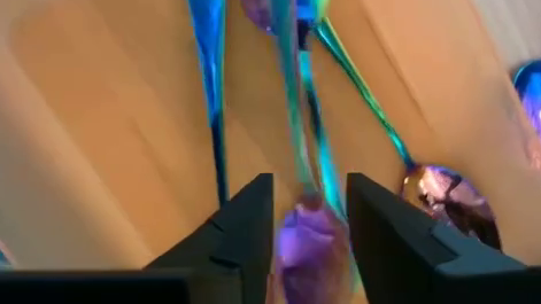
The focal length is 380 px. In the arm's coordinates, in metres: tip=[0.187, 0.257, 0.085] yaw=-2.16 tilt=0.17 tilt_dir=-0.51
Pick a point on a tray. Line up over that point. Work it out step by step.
Tray: pixel (78, 108)
Spot straight below the gripper: (306, 137)
Error right in the picture ≈ -0.115 m
Error up in the picture ≈ 0.014 m
Picture right, in the arm's axes = (cos(yaw), sin(yaw)) = (cos(-2.16), sin(-2.16)) = (-0.556, -0.831)
Picture up, in the arm's axes = (-sin(yaw), cos(yaw)) = (0.831, -0.556)
Move = error right × picture right + error up × picture up = -0.115 × (-0.556, -0.831) + 0.014 × (0.831, -0.556) = (0.076, 0.088) m
Target = tip + move = (0.187, 0.257) + (0.076, 0.088) = (0.263, 0.345) m
Length of the move = √(0.076² + 0.088²) = 0.116 m
Lined up to begin with (within 0.02 m)? 0.116 ≥ 0.02, so no
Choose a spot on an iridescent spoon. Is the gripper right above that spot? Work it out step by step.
Iridescent spoon: pixel (303, 173)
Spot straight below the gripper: (306, 137)
Error right in the picture ≈ 0.000 m
Error up in the picture ≈ -0.019 m
Picture right, in the arm's axes = (cos(yaw), sin(yaw)) = (cos(-2.16), sin(-2.16)) = (-0.556, -0.831)
Picture up, in the arm's axes = (-sin(yaw), cos(yaw)) = (0.831, -0.556)
Move = error right × picture right + error up × picture up = 0.000 × (-0.556, -0.831) + (-0.019) × (0.831, -0.556) = (-0.016, 0.011) m
Target = tip + move = (0.187, 0.257) + (-0.016, 0.011) = (0.171, 0.268) m
Length of the move = √((-0.016)² + 0.011²) = 0.019 m
Lined up (within 0.02 m)? 0.019 < 0.02, so yes
